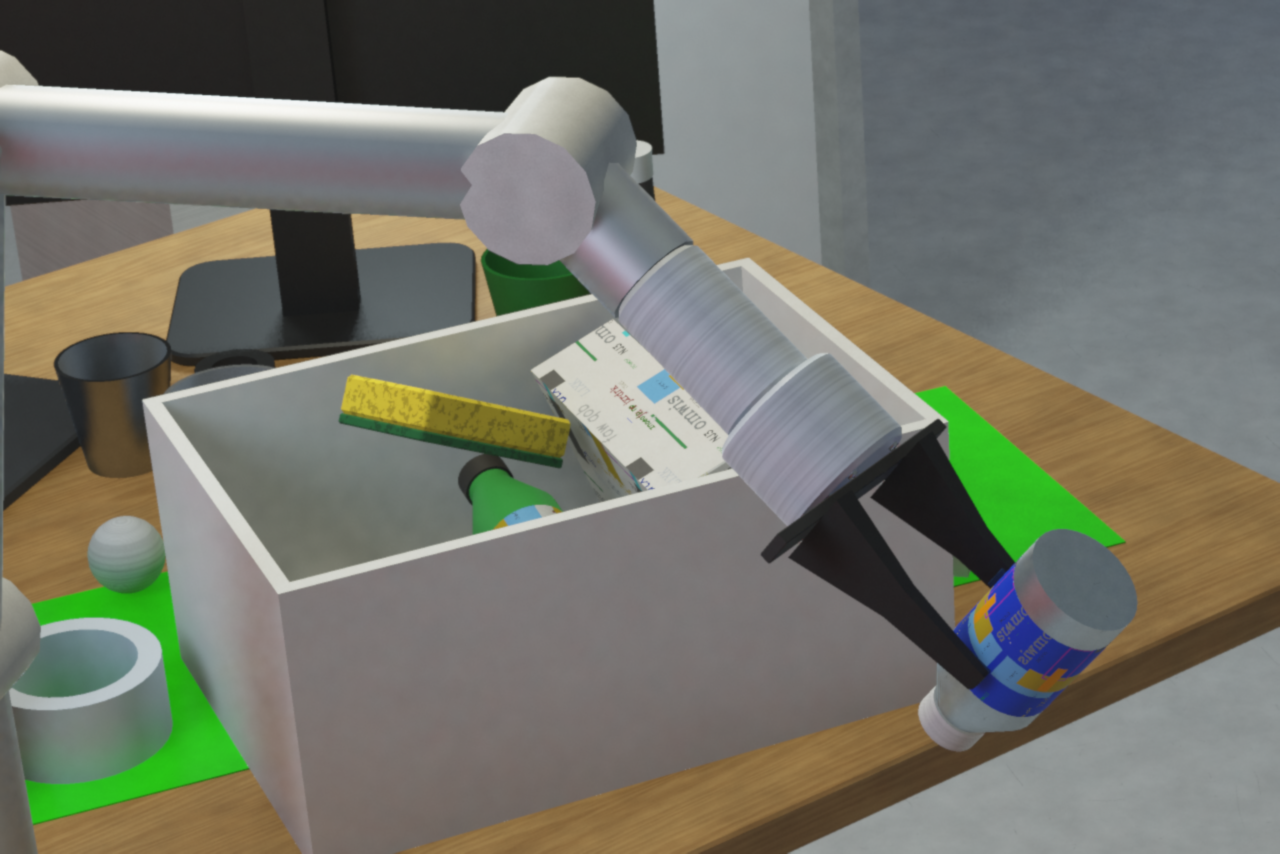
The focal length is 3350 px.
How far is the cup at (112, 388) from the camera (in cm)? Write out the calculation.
Real span: about 9.9 cm
Edge pixels: (112, 333), (112, 477)
Span in pixels = 477 - 333 = 144 px
Depth = focal length * real span / span in pixels = 3350 * 9.9 / 144 = 230.3 cm
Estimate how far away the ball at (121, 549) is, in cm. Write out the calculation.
Real span: about 4.7 cm
Edge pixels: (99, 527), (153, 582)
Span in pixels = sqrt((153 - 99)^2 + (582 - 527)^2) = 77 px
Depth = focal length * real span / span in pixels = 3350 * 4.7 / 77 = 204.5 cm
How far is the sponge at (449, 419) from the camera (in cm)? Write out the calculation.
Real span: about 13.0 cm
Edge pixels: (343, 398), (566, 444)
Span in pixels = sqrt((566 - 343)^2 + (444 - 398)^2) = 228 px
Depth = focal length * real span / span in pixels = 3350 * 13.0 / 228 = 191.0 cm
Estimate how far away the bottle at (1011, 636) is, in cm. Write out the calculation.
Real span: about 5.1 cm
Edge pixels: (977, 603), (1065, 687)
Span in pixels = sqrt((1065 - 977)^2 + (687 - 603)^2) = 122 px
Depth = focal length * real span / span in pixels = 3350 * 5.1 / 122 = 140.0 cm
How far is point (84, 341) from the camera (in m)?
2.220
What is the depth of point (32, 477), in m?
2.197
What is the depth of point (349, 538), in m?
1.985
